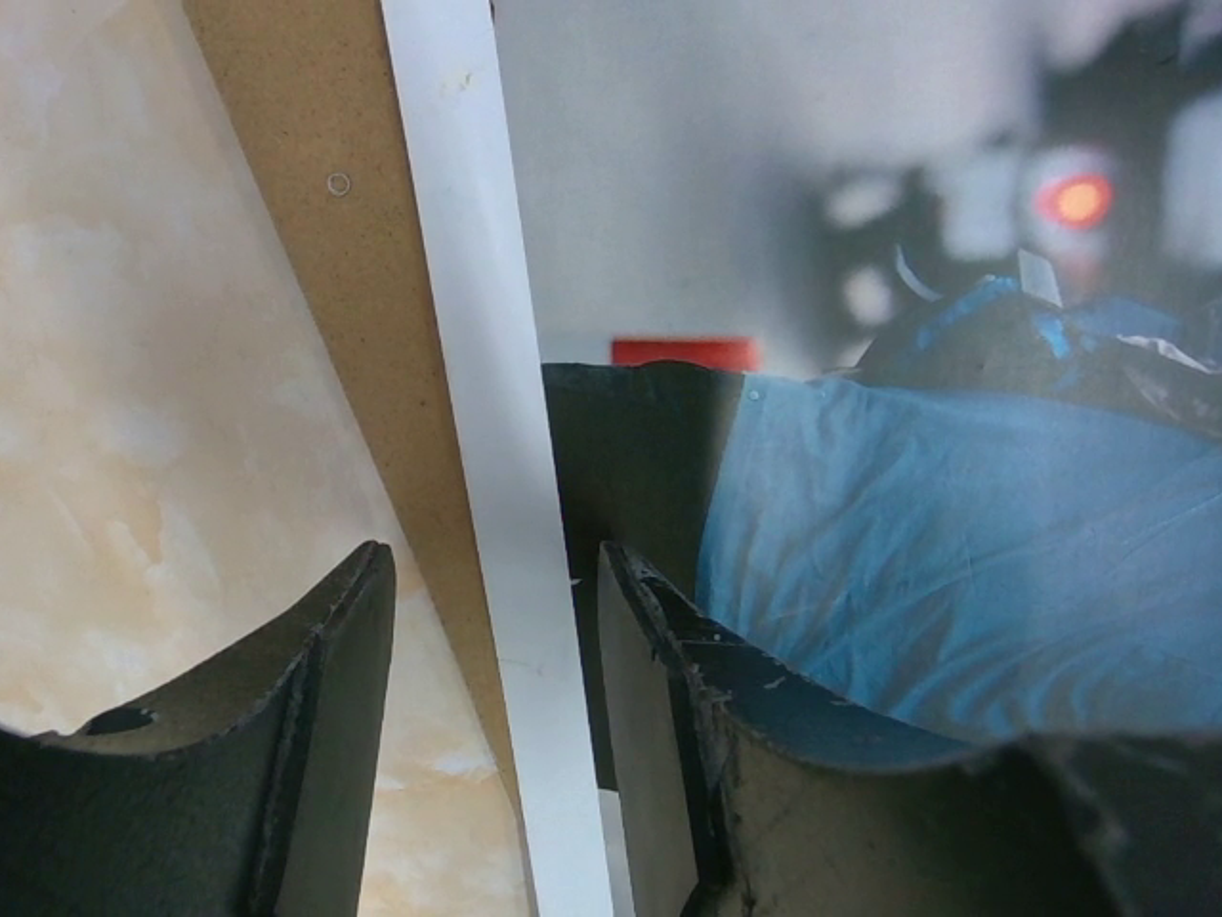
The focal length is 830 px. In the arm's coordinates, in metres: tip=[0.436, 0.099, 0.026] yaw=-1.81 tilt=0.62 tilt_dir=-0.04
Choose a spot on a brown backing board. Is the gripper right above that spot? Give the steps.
Brown backing board: at (298, 56)
Going straight down, the gripper lands at: (500, 551)
Offset right in the image ≈ -0.033 m
Offset up in the image ≈ 0.086 m
Image right, in the arm's axes = (cos(yaw), sin(yaw)) = (cos(-1.81), sin(-1.81)) = (-0.237, -0.972)
Image up, in the arm's axes = (-sin(yaw), cos(yaw)) = (0.972, -0.237)
Move = offset right × image right + offset up × image up = -0.033 × (-0.237, -0.972) + 0.086 × (0.972, -0.237) = (0.091, 0.012) m
Target = tip + move = (0.436, 0.099) + (0.091, 0.012) = (0.527, 0.111) m
Distance to move = √(0.091² + 0.012²) = 0.092 m
Lined up (within 0.02 m)? 0.092 ≥ 0.02, so no
